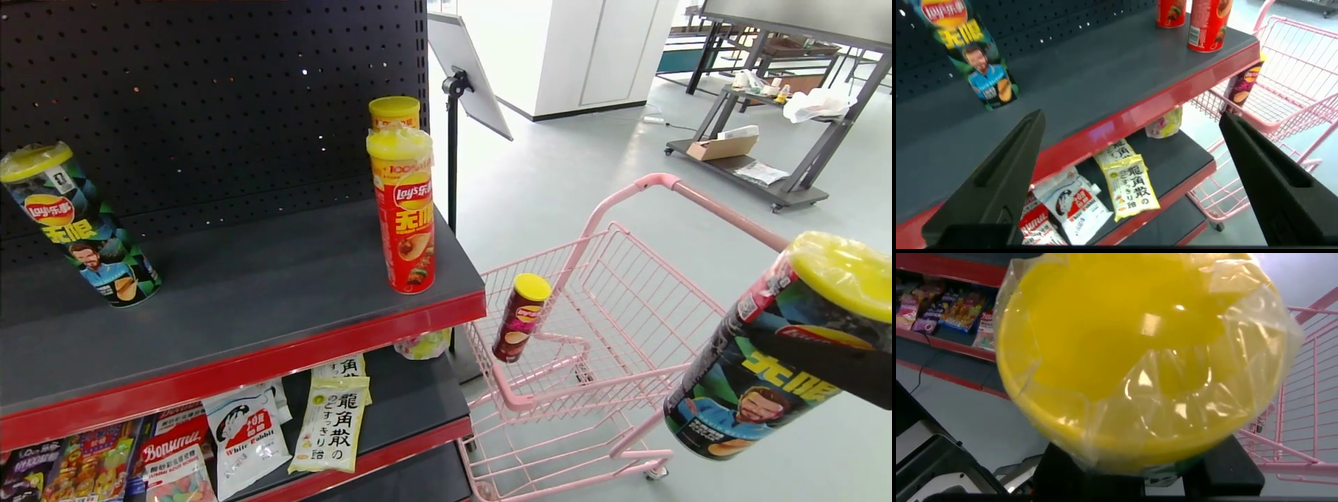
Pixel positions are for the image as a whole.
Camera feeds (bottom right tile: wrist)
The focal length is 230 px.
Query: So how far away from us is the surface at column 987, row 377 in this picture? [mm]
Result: That's 1266 mm.
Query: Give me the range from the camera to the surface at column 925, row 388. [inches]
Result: Its depth is about 53.9 in.
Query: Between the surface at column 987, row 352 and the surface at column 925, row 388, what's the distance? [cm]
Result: My estimate is 85.9 cm.
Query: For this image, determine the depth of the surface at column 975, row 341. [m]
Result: Roughly 0.864 m.
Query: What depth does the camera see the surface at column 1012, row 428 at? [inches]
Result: 47.6 in.
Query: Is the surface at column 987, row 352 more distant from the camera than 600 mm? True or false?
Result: True
